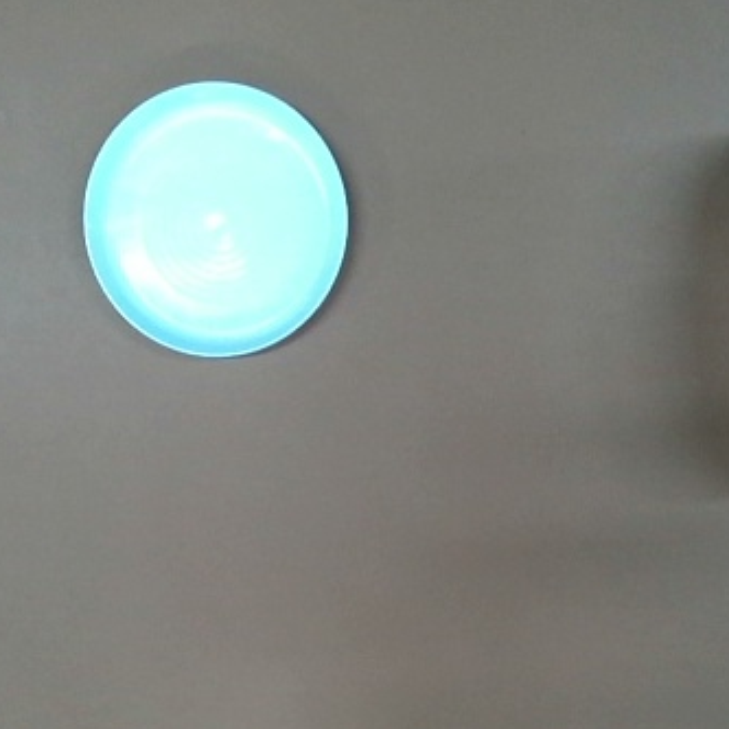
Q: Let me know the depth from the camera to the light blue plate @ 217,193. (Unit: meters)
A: 0.596
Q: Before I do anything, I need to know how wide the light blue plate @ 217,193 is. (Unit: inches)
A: 7.2
